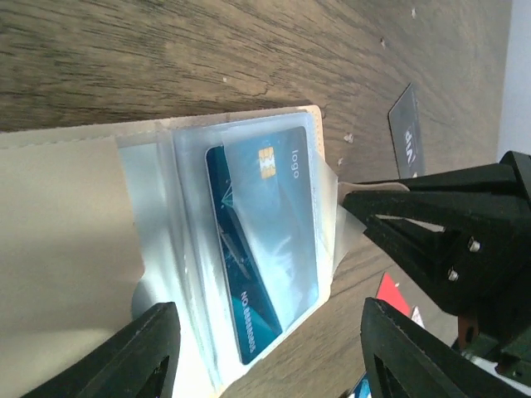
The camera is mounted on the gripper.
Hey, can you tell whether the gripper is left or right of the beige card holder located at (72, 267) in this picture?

right

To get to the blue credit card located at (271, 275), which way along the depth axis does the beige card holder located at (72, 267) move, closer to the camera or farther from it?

farther

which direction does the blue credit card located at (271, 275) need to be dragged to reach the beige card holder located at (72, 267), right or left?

left

